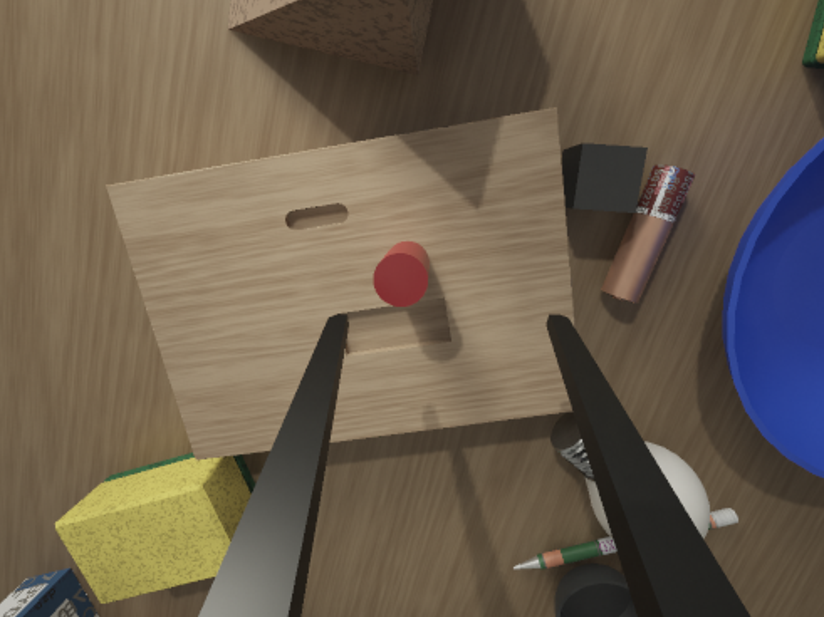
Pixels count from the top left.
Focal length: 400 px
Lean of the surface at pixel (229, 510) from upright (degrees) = 0
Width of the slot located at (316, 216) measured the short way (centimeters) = 0.9
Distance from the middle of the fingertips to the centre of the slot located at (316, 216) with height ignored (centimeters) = 6.2
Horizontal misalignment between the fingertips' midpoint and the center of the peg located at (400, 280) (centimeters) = 1.8
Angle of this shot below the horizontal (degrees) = 73
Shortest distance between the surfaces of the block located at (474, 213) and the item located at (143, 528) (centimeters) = 1.1
